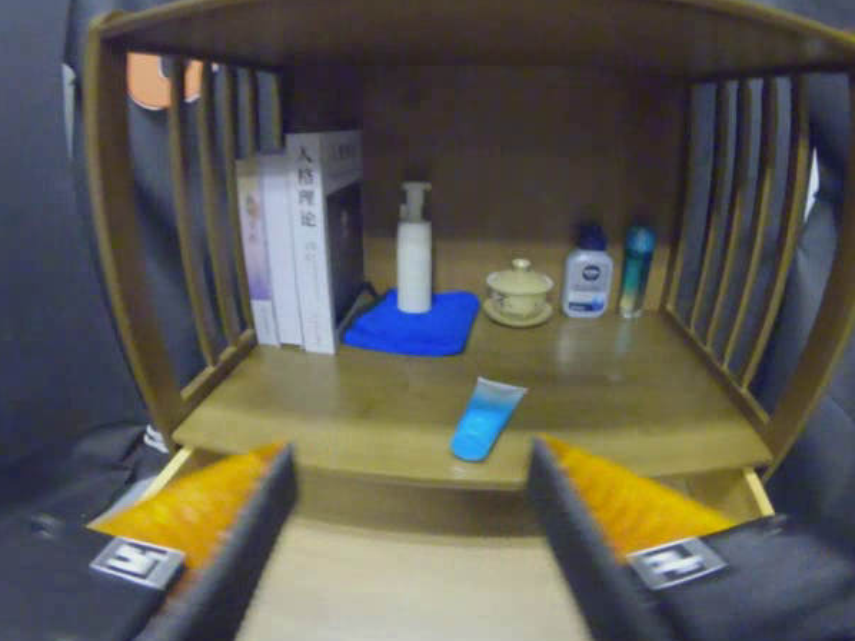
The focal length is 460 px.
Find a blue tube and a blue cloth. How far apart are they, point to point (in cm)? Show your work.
Blue tube: at (495, 398), depth ~ 39.6 cm
Blue cloth: at (431, 334), depth ~ 52.7 cm
Gap across the image ~ 7.3 cm
Depth gap = 52.7 - 39.6 = 13.1 cm
Distance = sqrt(gap across the image**2 + depth gap**2) = sqrt(7.3**2 + 13.1**2) = 15.0 cm
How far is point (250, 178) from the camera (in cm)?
44.6
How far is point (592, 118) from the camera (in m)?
0.534
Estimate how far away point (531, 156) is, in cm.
56.3
